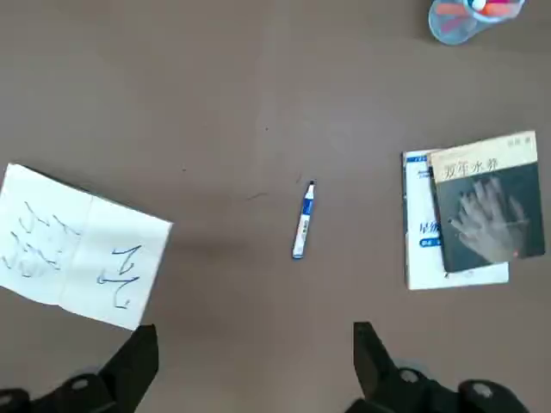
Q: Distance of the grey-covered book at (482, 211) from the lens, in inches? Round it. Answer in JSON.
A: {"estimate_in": 21}
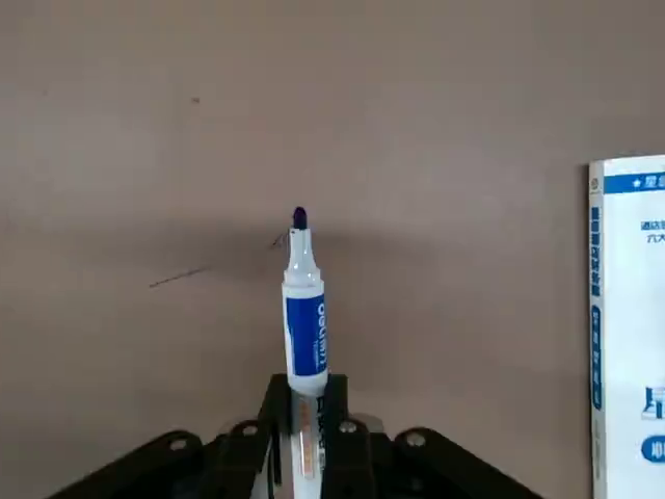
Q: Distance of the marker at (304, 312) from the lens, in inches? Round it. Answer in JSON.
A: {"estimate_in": 5}
